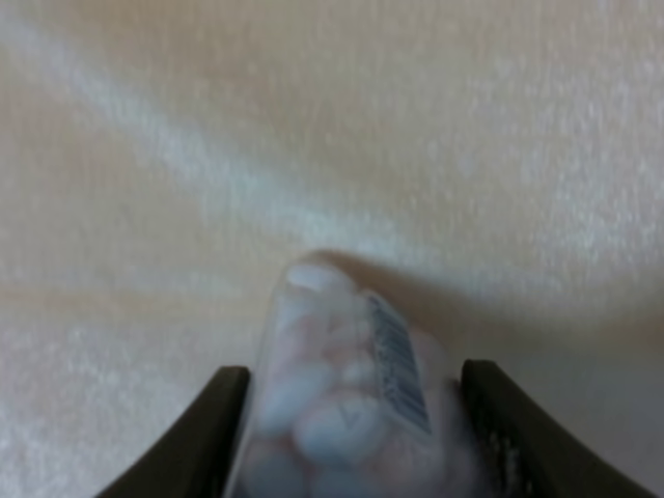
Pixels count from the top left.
**Find the depth of point (548, 218).
(A) 12 centimetres
(B) 21 centimetres**
(A)

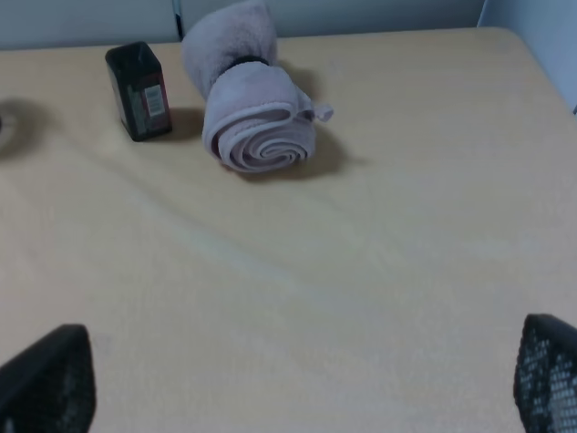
**Find the depth of point (118, 300).
(A) 136 centimetres
(B) 43 centimetres
(C) 76 centimetres
(D) 241 centimetres**
(B)

